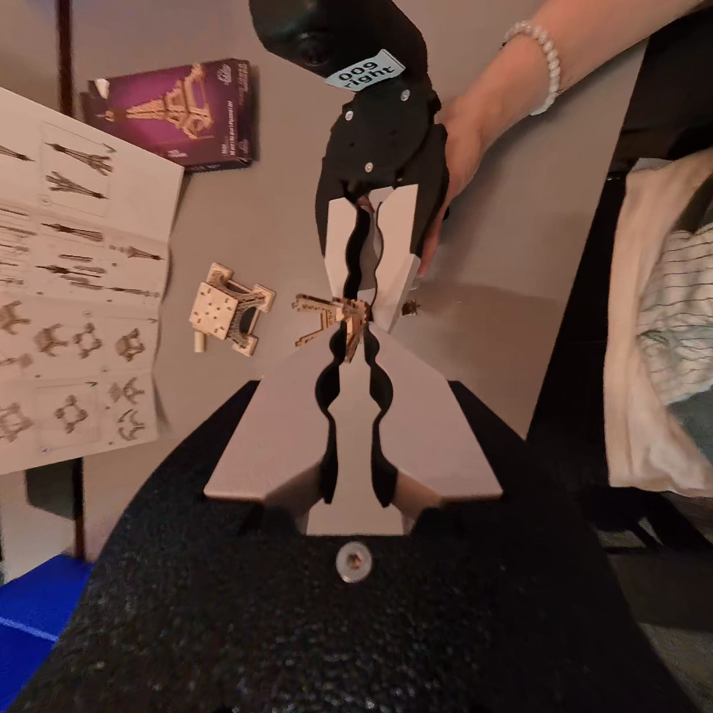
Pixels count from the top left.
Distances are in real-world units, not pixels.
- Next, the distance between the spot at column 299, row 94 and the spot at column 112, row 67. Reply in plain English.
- They're about 22.9 centimeters apart.
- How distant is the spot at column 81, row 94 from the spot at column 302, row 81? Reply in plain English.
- Close to 26.8 centimeters.
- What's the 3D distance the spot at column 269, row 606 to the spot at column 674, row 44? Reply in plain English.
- Just about 47.0 centimeters.
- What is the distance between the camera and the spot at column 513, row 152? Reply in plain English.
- Somewhere near 27.5 centimeters.
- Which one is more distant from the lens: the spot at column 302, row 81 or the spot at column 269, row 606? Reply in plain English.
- The spot at column 302, row 81 is further.
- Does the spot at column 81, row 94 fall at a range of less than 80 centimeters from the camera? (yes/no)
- yes
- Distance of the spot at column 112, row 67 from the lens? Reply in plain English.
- 33.8 centimeters or so.
